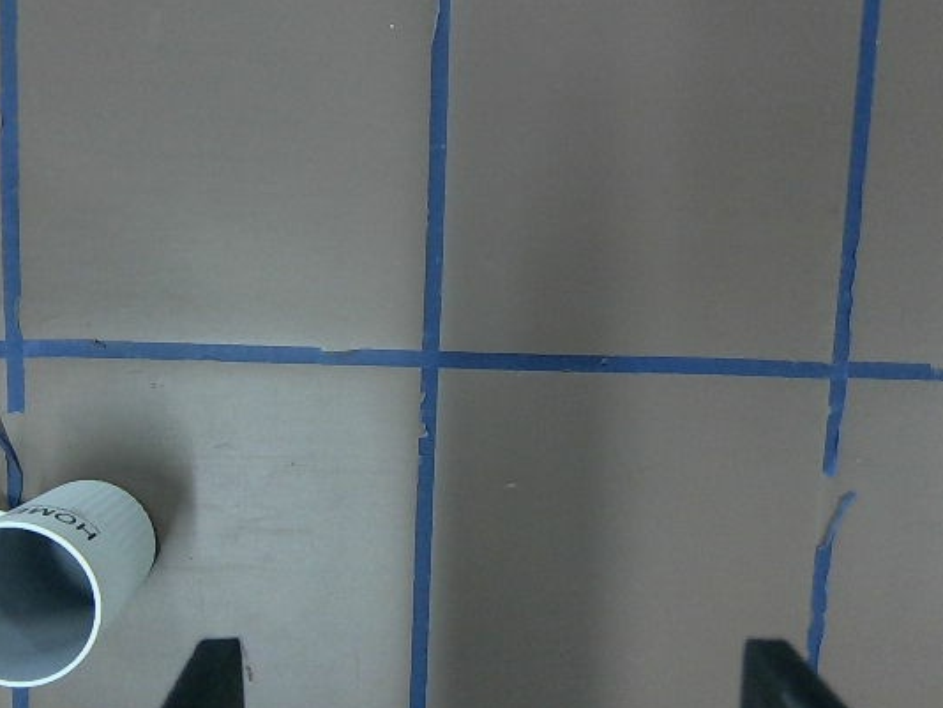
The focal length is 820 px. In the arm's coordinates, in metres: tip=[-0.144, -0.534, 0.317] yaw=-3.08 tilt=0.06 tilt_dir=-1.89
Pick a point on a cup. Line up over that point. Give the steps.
Cup: at (23, 585)
Going straight down, the gripper lands at: (437, 433)
Gap right in the picture ≈ -0.235 m
Gap up in the picture ≈ -0.078 m
Picture right, in the arm's axes = (cos(yaw), sin(yaw)) = (cos(-3.08), sin(-3.08)) = (-0.998, -0.062)
Picture up, in the arm's axes = (-sin(yaw), cos(yaw)) = (0.062, -0.998)
Move = gap right * picture right + gap up * picture up = -0.235 * (-0.998, -0.062) + (-0.078) * (0.062, -0.998) = (0.230, 0.092) m
New position = tip + move = (-0.144, -0.534) + (0.230, 0.092) = (0.086, -0.442) m
Length of the move = sqrt(0.230^2 + 0.092^2) = 0.248 m
Lined up to begin with (within 0.02 m)? 0.248 >= 0.02, so no
